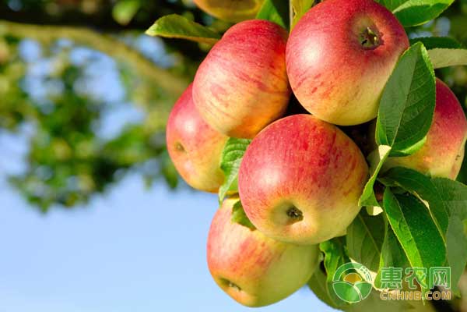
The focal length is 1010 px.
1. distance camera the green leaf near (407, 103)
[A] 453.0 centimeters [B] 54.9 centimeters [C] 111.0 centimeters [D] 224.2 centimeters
B
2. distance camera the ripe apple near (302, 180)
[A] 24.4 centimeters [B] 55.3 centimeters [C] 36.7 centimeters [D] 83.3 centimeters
B
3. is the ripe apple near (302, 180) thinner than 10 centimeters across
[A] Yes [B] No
A
